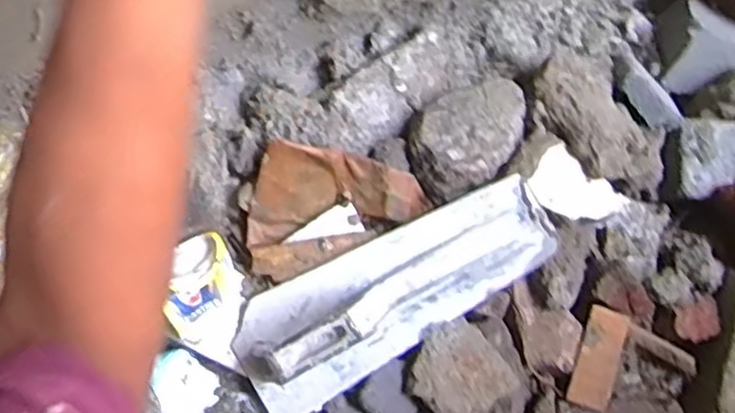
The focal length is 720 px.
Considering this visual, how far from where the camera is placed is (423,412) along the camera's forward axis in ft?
2.08

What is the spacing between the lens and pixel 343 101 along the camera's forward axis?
2.137 feet

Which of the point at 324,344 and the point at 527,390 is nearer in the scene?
the point at 324,344

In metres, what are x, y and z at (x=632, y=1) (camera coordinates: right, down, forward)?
(0.283, -0.219, 0.790)

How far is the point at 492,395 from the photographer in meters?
0.62

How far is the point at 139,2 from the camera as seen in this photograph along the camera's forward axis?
0.25 meters

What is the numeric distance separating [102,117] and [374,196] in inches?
15.73

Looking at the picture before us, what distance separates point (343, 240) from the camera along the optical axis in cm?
63.7

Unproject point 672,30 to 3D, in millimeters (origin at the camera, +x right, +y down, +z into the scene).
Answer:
(315, -182, 765)

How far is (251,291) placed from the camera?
63.1 centimetres

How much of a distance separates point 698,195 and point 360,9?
37.4cm

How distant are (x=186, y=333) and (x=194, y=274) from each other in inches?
2.16

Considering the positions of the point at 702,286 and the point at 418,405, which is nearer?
the point at 418,405

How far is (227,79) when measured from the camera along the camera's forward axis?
662 millimetres

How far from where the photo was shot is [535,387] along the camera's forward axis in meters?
0.65

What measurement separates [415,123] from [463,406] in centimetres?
25.7

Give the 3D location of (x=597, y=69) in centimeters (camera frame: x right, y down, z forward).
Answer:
(22.4, -13.3, 71.6)

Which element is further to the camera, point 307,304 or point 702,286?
point 702,286

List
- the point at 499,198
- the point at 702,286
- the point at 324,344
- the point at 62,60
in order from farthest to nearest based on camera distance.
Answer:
1. the point at 702,286
2. the point at 499,198
3. the point at 324,344
4. the point at 62,60

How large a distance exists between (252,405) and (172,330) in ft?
0.34

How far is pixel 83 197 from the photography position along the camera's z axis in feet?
0.91

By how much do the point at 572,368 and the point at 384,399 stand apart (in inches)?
6.83

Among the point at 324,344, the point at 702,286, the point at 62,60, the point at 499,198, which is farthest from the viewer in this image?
the point at 702,286
